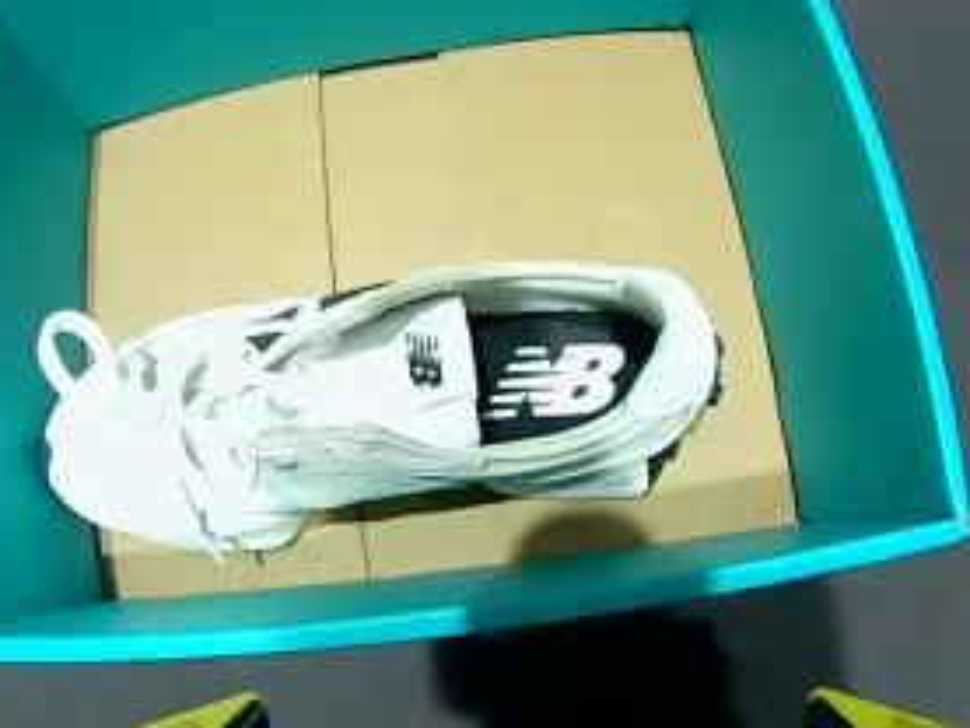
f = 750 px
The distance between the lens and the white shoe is 25.1 cm.
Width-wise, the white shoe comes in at 7.5 cm.
